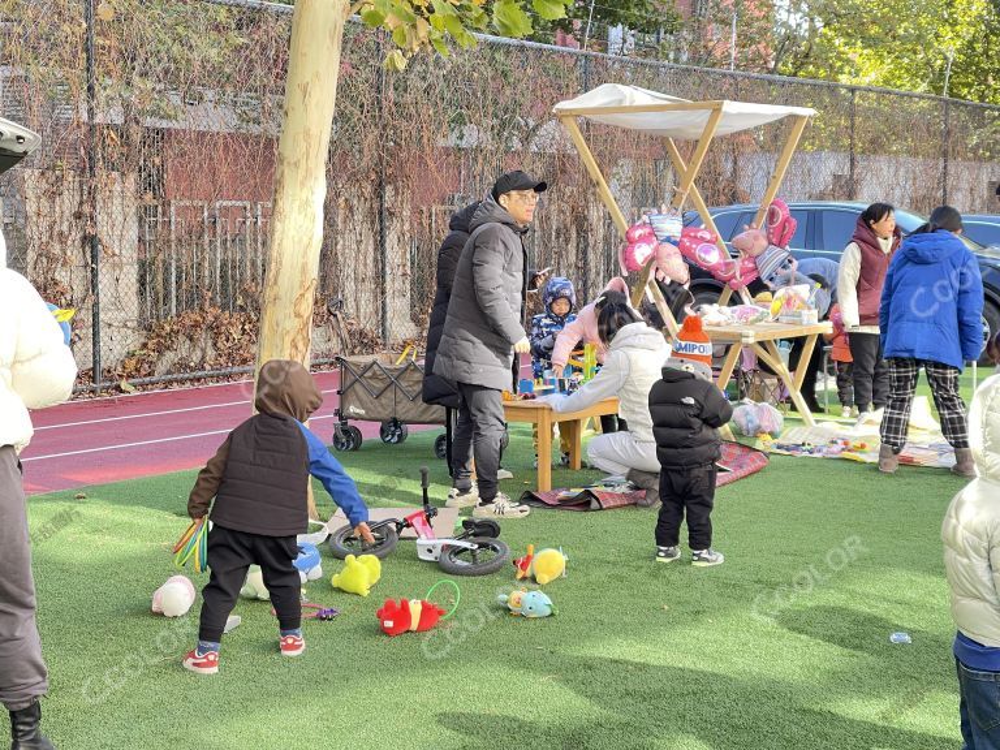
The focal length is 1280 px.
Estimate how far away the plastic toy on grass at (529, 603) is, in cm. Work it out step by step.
Edge pixels: (496, 602), (553, 604)
Real size ~ 26.3 cm
Size in the image = sqrt((553 - 496)**2 + (604 - 602)**2) = 57 px
Distance = focal length * real size / size in the image = 1280 * 26.3 / 57 = 590.6 cm
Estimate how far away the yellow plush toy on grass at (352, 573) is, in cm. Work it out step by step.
Edge pixels: (332, 576), (380, 576)
Real size ~ 24.0 cm
Size in the image = 380 - 332 = 48 px
Distance = focal length * real size / size in the image = 1280 * 24.0 / 48 = 640.0 cm
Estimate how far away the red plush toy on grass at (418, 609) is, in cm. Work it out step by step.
Edge pixels: (378, 624), (460, 596)
Real size ~ 38.4 cm
Size in the image = sqrt((460 - 378)**2 + (624 - 596)**2) = 87 px
Distance = focal length * real size / size in the image = 1280 * 38.4 / 87 = 565.0 cm
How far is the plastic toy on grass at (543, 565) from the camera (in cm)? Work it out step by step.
Edge pixels: (513, 564), (566, 564)
Real size ~ 26.9 cm
Size in the image = 566 - 513 = 53 px
Distance = focal length * real size / size in the image = 1280 * 26.9 / 53 = 649.7 cm
